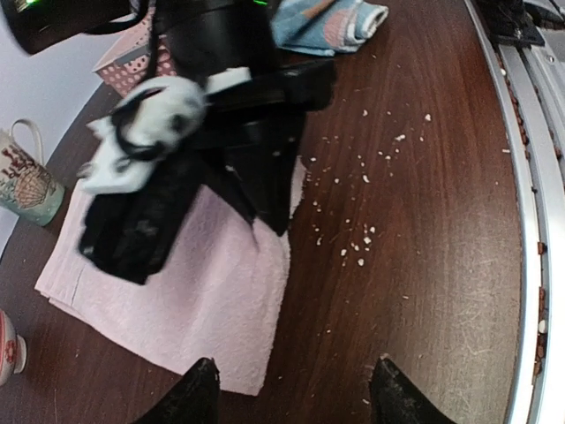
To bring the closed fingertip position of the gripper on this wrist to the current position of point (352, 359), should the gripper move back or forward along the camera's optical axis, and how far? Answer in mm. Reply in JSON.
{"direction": "forward", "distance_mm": 62}

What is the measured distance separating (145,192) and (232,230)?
13.5 centimetres

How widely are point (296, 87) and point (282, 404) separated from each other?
6.62 inches

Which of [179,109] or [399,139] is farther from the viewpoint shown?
[399,139]

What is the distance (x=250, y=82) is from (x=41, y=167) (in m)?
0.390

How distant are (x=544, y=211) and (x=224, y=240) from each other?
23.2 centimetres

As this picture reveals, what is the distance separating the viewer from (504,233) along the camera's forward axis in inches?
6.16

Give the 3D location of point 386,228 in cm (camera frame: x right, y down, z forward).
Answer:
(6.2, 0.5, 18.6)

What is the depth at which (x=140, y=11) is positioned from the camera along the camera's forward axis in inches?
4.29

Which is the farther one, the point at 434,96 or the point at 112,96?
the point at 112,96

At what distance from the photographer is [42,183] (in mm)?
310

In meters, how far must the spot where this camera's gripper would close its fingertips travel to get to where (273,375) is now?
0.083

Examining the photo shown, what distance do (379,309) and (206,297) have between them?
0.116 metres

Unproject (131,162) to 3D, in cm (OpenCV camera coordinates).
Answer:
(-4.8, -1.8, 8.0)

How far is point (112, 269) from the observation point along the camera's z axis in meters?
0.079

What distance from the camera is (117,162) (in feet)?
0.269

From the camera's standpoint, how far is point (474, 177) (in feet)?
0.590

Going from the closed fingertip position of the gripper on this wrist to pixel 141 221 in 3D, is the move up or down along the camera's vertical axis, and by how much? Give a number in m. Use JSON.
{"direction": "up", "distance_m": 0.053}

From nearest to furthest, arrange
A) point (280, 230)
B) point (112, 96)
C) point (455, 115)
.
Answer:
point (280, 230)
point (455, 115)
point (112, 96)

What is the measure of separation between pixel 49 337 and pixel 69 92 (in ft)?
1.723

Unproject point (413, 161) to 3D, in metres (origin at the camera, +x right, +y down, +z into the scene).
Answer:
(0.090, -0.044, 0.201)

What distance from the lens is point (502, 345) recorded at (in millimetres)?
129

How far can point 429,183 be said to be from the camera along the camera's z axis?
18.9 cm

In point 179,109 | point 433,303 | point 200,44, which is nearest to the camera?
point 179,109

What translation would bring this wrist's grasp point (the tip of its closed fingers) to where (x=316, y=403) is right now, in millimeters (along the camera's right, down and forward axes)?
(14, 52, 56)

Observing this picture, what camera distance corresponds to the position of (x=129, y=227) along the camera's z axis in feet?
0.259
